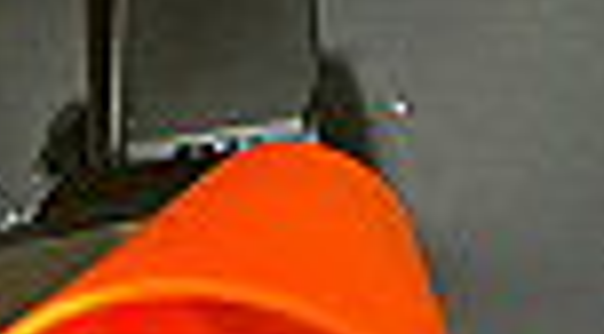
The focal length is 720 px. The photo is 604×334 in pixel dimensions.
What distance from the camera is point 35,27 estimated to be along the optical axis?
573 mm

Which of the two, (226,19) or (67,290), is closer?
(67,290)

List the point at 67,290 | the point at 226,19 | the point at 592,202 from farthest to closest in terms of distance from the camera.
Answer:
the point at 226,19
the point at 592,202
the point at 67,290

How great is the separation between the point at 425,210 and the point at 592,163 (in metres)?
0.099

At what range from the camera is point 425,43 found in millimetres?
436

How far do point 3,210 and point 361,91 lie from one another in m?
0.313

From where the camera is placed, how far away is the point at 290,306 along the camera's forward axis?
10.6 cm

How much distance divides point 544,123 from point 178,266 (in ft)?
1.111

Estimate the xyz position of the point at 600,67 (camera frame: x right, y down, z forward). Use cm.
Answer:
(16.9, -5.6, 39.9)

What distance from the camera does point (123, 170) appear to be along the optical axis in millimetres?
511

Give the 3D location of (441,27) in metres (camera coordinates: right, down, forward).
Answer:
(0.086, -0.086, 0.433)

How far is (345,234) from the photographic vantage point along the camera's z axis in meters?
0.141

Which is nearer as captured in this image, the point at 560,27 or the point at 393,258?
the point at 393,258

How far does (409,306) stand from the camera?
0.418ft

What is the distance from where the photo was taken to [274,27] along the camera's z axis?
508mm

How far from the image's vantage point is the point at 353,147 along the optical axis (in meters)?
0.449

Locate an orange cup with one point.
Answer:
(226, 322)

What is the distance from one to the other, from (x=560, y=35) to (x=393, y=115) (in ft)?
0.356
